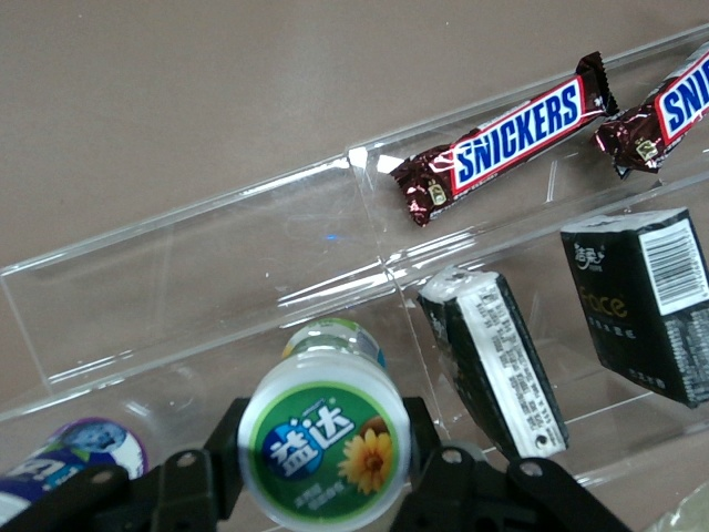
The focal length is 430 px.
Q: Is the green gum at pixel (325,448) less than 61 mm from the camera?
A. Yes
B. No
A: B.
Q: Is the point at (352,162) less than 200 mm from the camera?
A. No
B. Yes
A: A.
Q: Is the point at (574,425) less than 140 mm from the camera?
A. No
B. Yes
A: A.
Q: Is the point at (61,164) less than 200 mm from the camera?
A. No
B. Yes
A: A.
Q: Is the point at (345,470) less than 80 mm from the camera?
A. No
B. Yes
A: A.
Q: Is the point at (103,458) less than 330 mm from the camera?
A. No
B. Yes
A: B.
